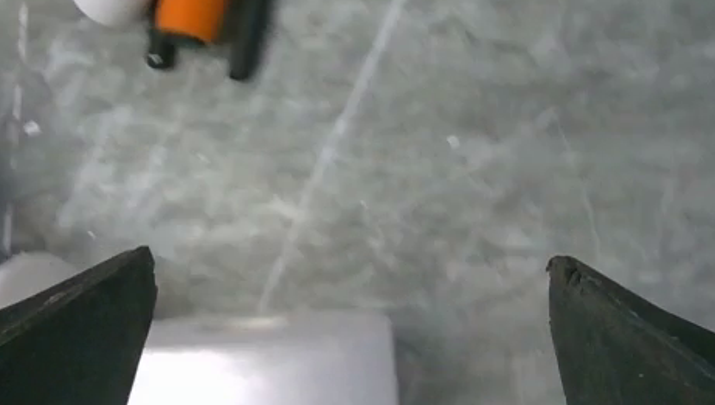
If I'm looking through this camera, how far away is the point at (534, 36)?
It's 29.6 cm away.
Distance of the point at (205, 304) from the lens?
Depth: 31.0 cm.
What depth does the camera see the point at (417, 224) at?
Depth: 29.8 cm.
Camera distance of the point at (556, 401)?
Roughly 28.6 cm from the viewpoint.
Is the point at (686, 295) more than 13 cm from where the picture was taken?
Yes.
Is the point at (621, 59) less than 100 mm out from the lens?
No.
